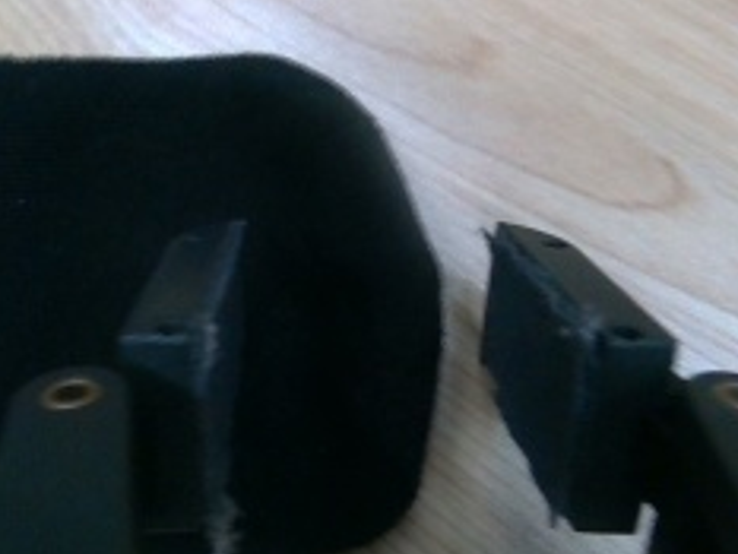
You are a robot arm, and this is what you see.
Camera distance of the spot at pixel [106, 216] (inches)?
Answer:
It's roughly 3.6 inches from the lens.
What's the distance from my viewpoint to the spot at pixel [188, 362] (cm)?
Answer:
Estimated at 6.8 centimetres.
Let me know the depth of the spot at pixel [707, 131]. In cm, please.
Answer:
It's about 12.8 centimetres away.
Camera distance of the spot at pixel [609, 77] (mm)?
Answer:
129 millimetres.
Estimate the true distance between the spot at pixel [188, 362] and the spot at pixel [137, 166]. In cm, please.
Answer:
Close to 3.9 centimetres.
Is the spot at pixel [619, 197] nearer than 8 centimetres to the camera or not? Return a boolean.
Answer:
False
